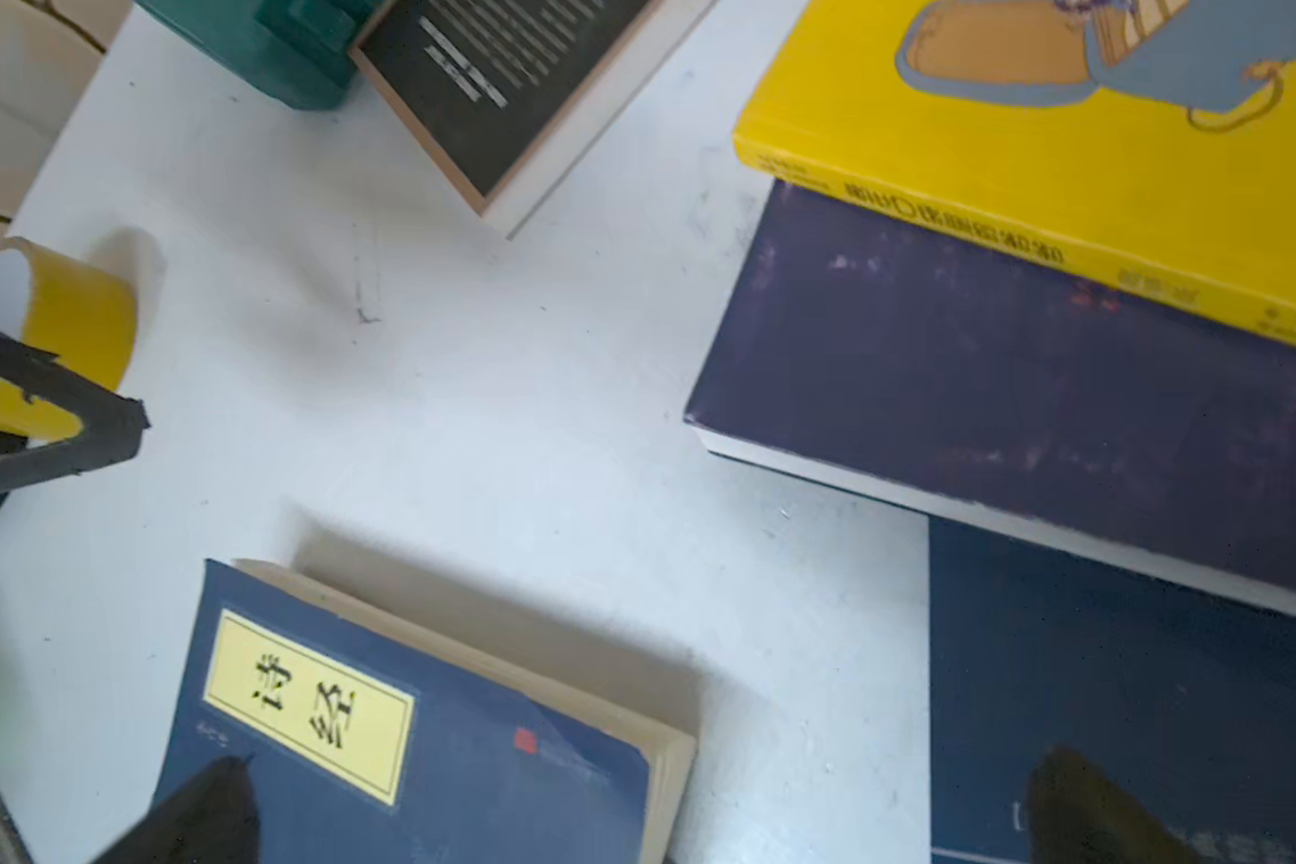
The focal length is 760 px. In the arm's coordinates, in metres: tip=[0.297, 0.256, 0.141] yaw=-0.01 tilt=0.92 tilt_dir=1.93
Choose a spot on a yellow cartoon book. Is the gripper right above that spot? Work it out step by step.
Yellow cartoon book: at (1229, 31)
Going straight down, the gripper lands at: (839, 746)
Gap right in the picture ≈ 0.113 m
Gap up in the picture ≈ 0.151 m
Picture right, in the arm's axes = (cos(yaw), sin(yaw)) = (cos(-0.01), sin(-0.01)) = (1.000, -0.010)
Picture up, in the arm's axes = (-sin(yaw), cos(yaw)) = (0.010, 1.000)
Move = gap right × picture right + gap up × picture up = 0.113 × (1.000, -0.010) + 0.151 × (0.010, 1.000) = (0.115, 0.150) m
New position = tip + move = (0.297, 0.256) + (0.115, 0.150) = (0.412, 0.406) m
Length of the move = √(0.115² + 0.150²) = 0.189 m
Lined up (within 0.02 m)? 0.189 ≥ 0.02, so no
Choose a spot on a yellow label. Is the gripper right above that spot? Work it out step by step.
Yellow label: at (310, 708)
Going straight down, the gripper lands at: (839, 746)
Gap right in the picture ≈ -0.162 m
Gap up in the picture ≈ 0.006 m
Picture right, in the arm's axes = (cos(yaw), sin(yaw)) = (cos(-0.01), sin(-0.01)) = (1.000, -0.010)
Picture up, in the arm's axes = (-sin(yaw), cos(yaw)) = (0.010, 1.000)
Move = gap right × picture right + gap up × picture up = -0.162 × (1.000, -0.010) + 0.006 × (0.010, 1.000) = (-0.162, 0.008) m
New position = tip + move = (0.297, 0.256) + (-0.162, 0.008) = (0.135, 0.264) m
Length of the move = √((-0.162)² + 0.008²) = 0.162 m
Lined up (within 0.02 m)? 0.162 ≥ 0.02, so no
